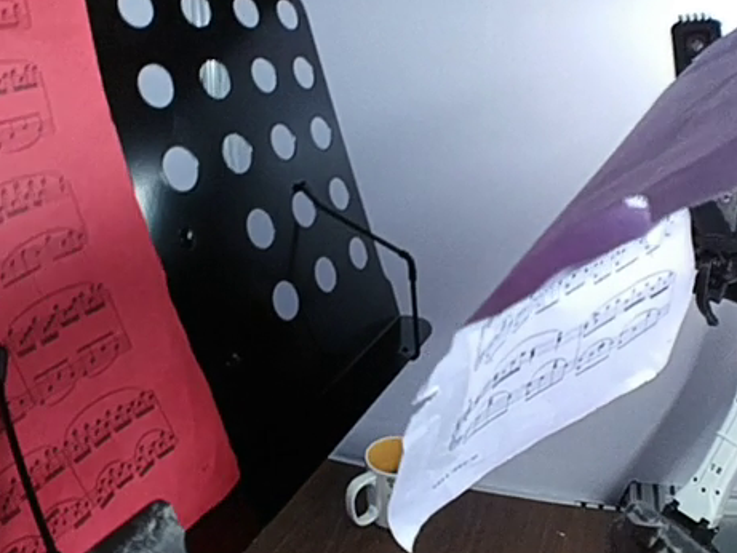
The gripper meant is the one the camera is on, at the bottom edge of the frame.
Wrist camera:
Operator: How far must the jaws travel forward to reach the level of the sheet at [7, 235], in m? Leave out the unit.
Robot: 0.084
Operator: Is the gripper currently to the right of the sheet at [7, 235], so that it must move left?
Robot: yep
